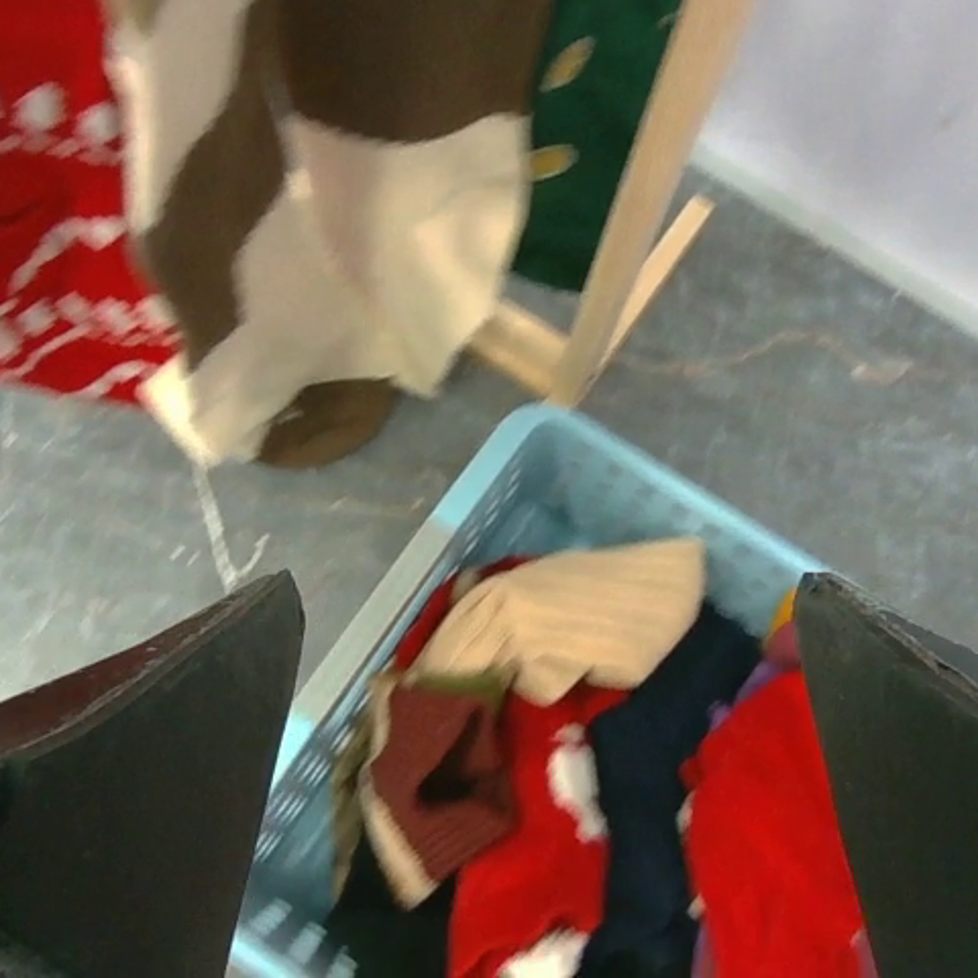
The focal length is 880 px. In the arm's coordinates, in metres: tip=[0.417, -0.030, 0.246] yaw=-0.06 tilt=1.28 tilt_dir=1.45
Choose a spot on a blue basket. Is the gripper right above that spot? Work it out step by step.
Blue basket: pixel (557, 490)
Spot straight below the gripper: (461, 711)
Error right in the picture: about 0.043 m
Error up in the picture: about 0.103 m
Picture right, in the arm's axes = (cos(yaw), sin(yaw)) = (cos(-0.06), sin(-0.06)) = (0.998, -0.060)
Picture up, in the arm's axes = (-sin(yaw), cos(yaw)) = (0.060, 0.998)
Move = error right * picture right + error up * picture up = 0.043 * (0.998, -0.060) + 0.103 * (0.060, 0.998) = (0.049, 0.100) m
Goal = tip + move = (0.417, -0.030) + (0.049, 0.100) = (0.466, 0.070) m
Distance to move = sqrt(0.049^2 + 0.100^2) = 0.111 m
Lined up (within 0.02 m)? 0.111 >= 0.02, so no
